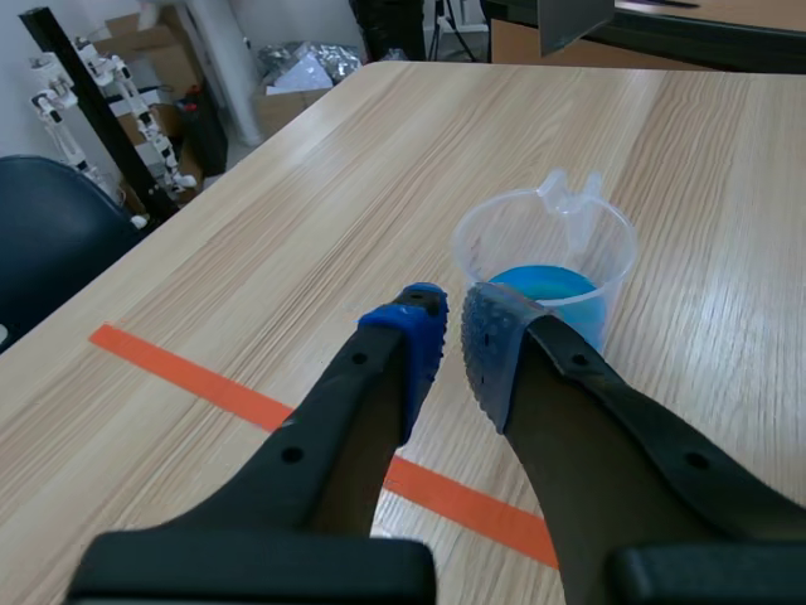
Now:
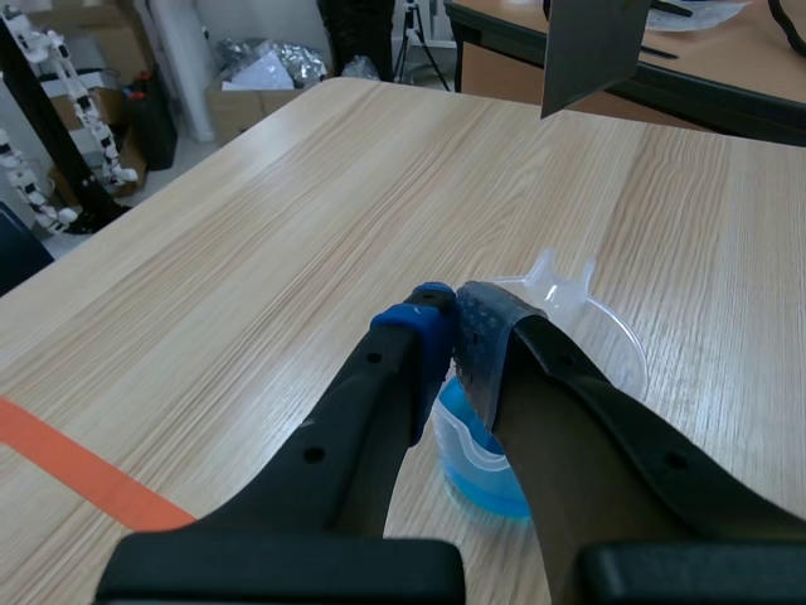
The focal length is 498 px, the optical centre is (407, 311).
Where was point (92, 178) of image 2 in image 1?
[156, 187]
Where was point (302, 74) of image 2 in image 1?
[340, 72]
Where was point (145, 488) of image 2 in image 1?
[244, 386]
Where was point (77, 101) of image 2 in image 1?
[139, 117]
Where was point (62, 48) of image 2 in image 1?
[125, 70]
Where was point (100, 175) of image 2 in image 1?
[163, 184]
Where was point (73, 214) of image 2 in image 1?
[143, 221]
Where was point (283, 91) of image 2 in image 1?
[324, 89]
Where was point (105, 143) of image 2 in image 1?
[165, 153]
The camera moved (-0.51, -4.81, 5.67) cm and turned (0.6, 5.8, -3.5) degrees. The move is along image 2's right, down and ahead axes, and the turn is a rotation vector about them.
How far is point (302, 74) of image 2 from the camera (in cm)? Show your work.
Same point in image 1: (340, 72)
Lens distortion: small
Corrected for the turn = (340, 72) rotated by (-0.6, -5.8, 3.5) degrees = (303, 69)
Parallax in y = 69 - 74 = -5 px, too small to triangulate
Estimated depth ≈ 208.4 cm
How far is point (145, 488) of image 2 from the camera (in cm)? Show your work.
Same point in image 1: (244, 386)
Lens distortion: small
Corrected for the turn = (244, 386) rotated by (-0.6, -5.8, 3.5) degrees = (181, 382)
Parallax in y = 382 - 488 = -106 px
Pixels from centre = 382 - 311 = 71 px
Depth = (focal length × move down - pixels from centre × move ahead) / parallax = (498 × (-4.81) - 71 × 5.67) / (-106) = (-2395.38 - 402.57) / (-106) = -2797.95 / (-106) = 26.4 cm
